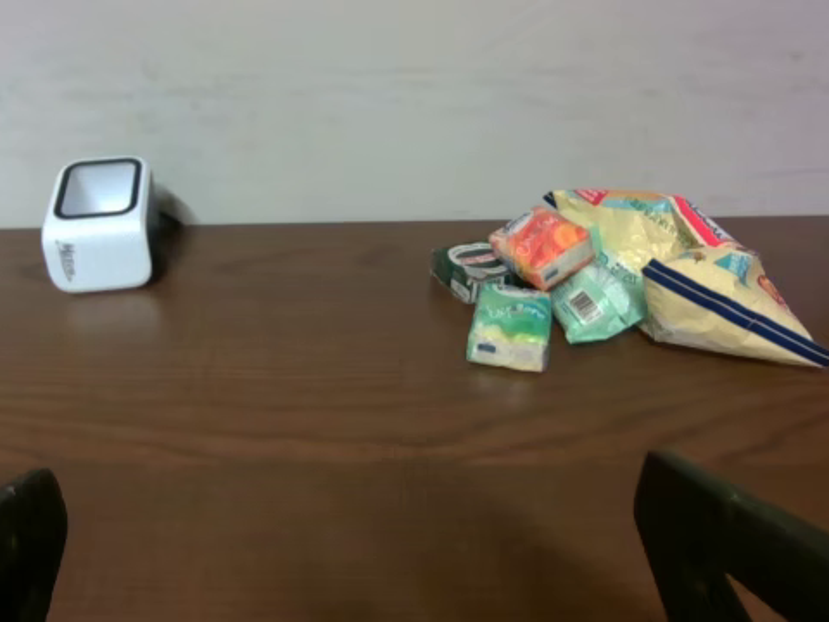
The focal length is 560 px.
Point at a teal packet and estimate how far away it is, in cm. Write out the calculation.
Pixel: (510, 327)
Edges: (474, 321), (549, 333)
Size in the image = √((549 − 474)² + (333 − 321)²) = 76 px
Actual size ≈ 5.0 cm
Depth = focal length × actual size ÷ size in the image = 560 × 5.0 ÷ 76 = 36.8 cm
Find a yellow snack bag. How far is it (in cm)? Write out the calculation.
Pixel: (717, 308)
Edges: (734, 353), (750, 252)
Size in the image = √((750 − 734)² + (353 − 252)²) = 102 px
Actual size ≈ 7.2 cm
Depth = focal length × actual size ÷ size in the image = 560 × 7.2 ÷ 102 = 39.5 cm
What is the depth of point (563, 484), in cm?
29.9
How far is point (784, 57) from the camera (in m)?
0.516
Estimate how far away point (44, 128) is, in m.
0.573
